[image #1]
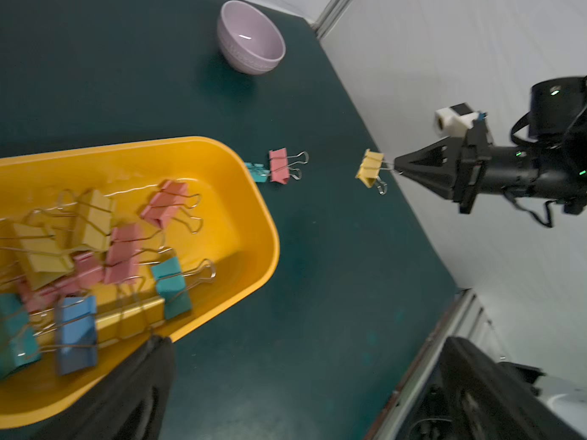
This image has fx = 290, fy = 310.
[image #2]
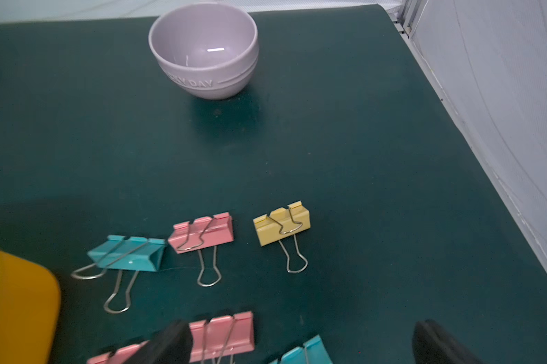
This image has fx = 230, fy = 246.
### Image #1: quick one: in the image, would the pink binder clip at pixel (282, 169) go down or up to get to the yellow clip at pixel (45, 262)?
down

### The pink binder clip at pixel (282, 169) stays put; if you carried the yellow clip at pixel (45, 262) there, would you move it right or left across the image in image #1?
right

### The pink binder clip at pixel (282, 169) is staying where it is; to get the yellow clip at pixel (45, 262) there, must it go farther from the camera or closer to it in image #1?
farther

